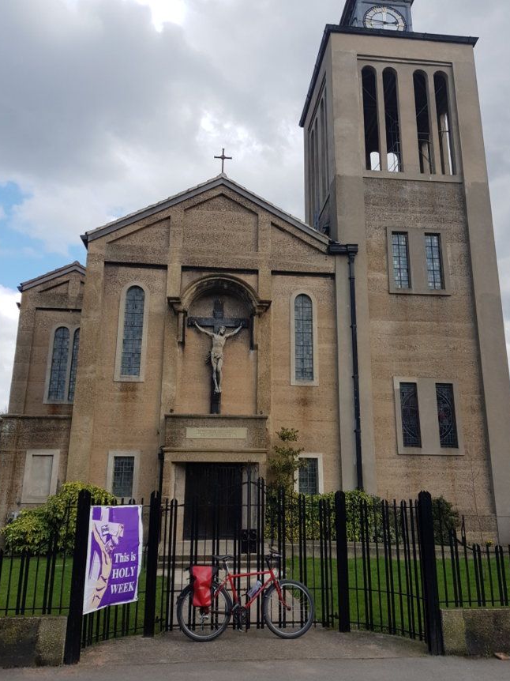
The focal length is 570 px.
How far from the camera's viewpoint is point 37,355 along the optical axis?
22275 mm

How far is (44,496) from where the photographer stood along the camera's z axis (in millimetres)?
18629

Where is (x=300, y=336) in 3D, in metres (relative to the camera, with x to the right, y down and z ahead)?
(1.65, -0.13, 20.65)

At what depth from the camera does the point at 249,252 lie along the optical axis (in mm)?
21104

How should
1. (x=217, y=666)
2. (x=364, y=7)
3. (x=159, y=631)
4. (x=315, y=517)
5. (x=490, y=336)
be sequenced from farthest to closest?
1. (x=364, y=7)
2. (x=490, y=336)
3. (x=315, y=517)
4. (x=159, y=631)
5. (x=217, y=666)

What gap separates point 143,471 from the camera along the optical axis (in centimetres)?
1847

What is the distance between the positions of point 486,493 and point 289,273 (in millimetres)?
10366

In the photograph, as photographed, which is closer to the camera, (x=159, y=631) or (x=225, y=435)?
(x=159, y=631)

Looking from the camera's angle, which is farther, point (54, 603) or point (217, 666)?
point (54, 603)

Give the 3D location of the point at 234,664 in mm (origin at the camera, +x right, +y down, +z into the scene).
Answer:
(-268, 4155, 7267)

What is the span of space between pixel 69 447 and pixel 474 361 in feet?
47.9

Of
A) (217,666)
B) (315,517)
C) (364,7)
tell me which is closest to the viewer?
(217,666)

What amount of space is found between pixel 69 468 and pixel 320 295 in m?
10.6

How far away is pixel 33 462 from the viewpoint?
61.9ft

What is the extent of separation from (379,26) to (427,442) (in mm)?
19648

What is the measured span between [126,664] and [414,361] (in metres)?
15.7

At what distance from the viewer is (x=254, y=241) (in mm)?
21323

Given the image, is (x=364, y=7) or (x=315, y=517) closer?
(x=315, y=517)

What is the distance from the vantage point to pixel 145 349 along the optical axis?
64.5 feet

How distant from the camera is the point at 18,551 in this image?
53.2 ft

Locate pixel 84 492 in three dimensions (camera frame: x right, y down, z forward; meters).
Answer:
(-2.39, 2.12, 7.94)

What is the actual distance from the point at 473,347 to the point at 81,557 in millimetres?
17044

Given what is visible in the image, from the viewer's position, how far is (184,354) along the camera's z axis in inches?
785
